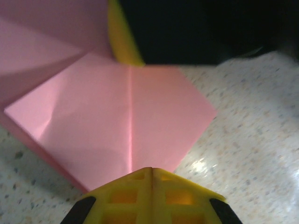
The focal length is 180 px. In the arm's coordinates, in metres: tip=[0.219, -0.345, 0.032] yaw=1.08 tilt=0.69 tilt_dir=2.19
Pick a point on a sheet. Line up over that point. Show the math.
Sheet: pixel (117, 117)
Spot straight below the gripper: (139, 170)
Gap right in the image: about -0.015 m
Gap up in the image: about 0.033 m
Image right, in the arm's axes = (cos(yaw), sin(yaw)) = (cos(1.08), sin(1.08)) = (0.471, 0.882)
Image up, in the arm's axes = (-sin(yaw), cos(yaw)) = (-0.882, 0.471)
Move = gap right * image right + gap up * image up = -0.015 * (0.471, 0.882) + 0.033 * (-0.882, 0.471) = (-0.036, 0.002) m
Goal = tip + move = (0.219, -0.345) + (-0.036, 0.002) = (0.183, -0.343) m
Length of the move = sqrt((-0.036)^2 + 0.002^2) = 0.036 m
Lined up before moving (within 0.02 m)? 0.036 >= 0.02, so no
